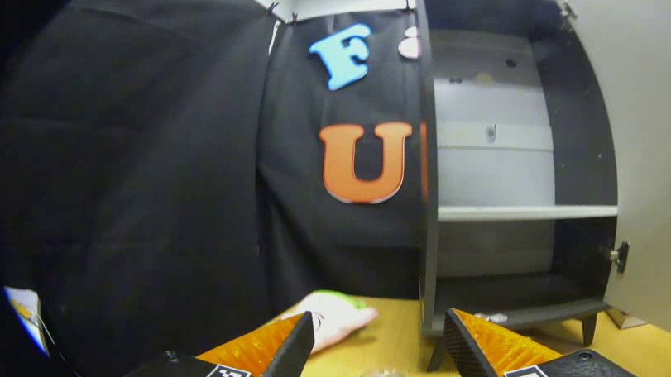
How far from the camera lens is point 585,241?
0.332 m

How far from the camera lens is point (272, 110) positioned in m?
0.952

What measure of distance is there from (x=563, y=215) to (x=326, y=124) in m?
0.774

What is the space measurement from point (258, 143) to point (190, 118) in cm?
29.9

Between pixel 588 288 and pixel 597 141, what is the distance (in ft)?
1.071

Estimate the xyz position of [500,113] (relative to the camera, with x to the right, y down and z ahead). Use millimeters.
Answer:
(390, -217, 531)

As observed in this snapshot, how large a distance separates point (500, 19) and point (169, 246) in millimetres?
1130

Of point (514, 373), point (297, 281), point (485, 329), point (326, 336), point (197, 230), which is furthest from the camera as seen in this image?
point (297, 281)

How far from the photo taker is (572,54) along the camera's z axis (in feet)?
1.057

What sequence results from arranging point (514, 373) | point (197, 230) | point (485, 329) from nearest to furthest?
point (514, 373) < point (485, 329) < point (197, 230)

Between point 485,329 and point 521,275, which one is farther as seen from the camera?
point 521,275

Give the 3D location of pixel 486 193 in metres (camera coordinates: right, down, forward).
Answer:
(0.341, 0.009, 0.532)

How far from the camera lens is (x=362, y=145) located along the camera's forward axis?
0.819 meters

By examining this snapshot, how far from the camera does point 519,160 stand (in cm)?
51.0

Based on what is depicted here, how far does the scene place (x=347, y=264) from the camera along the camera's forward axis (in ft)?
2.669

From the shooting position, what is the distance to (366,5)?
941mm

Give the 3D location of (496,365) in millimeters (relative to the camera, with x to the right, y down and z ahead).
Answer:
(59, 80, 67)

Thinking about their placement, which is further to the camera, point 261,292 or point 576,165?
point 261,292

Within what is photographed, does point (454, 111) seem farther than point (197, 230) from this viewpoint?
No

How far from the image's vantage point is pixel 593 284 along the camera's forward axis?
277 millimetres

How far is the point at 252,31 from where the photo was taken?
86.8 centimetres

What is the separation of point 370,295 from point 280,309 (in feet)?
1.182

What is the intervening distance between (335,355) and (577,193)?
0.637 meters
